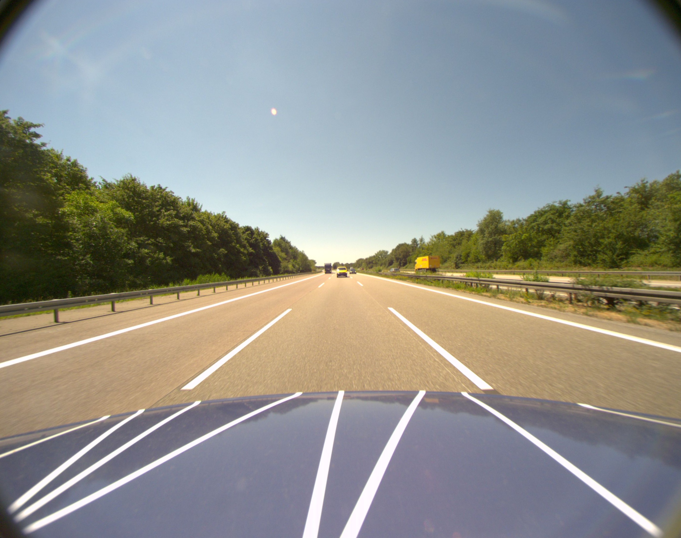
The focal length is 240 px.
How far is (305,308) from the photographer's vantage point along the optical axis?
10017 mm

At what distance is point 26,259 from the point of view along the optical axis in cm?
1397

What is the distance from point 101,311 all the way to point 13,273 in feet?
21.7

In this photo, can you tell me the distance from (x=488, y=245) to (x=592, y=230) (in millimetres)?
22705

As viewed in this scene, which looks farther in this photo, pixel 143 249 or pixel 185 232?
pixel 185 232

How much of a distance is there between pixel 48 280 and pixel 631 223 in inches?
2007

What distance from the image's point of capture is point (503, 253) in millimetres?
47675

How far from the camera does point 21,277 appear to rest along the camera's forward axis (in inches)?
511

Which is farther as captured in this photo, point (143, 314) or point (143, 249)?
point (143, 249)

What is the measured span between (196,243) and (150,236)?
20.0 ft

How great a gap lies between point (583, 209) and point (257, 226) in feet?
206

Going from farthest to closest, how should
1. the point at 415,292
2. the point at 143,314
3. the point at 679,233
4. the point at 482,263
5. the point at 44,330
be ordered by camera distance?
1. the point at 482,263
2. the point at 679,233
3. the point at 415,292
4. the point at 143,314
5. the point at 44,330

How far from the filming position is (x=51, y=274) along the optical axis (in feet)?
45.6

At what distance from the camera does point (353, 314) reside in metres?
8.52

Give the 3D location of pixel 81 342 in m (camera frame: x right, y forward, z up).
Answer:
(-6.61, 6.07, -1.79)

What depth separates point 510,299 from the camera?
418 inches

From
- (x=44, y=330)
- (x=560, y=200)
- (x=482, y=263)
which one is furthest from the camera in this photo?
(x=482, y=263)

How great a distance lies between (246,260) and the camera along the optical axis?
4203 cm

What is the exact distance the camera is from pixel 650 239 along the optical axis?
2593cm

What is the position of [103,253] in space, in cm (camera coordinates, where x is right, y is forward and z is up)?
(-1696, 1702, 130)

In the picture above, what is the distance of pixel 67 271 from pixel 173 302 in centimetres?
883

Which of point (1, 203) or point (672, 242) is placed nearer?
point (1, 203)

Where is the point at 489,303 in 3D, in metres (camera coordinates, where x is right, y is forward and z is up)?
(6.15, 9.99, -1.32)
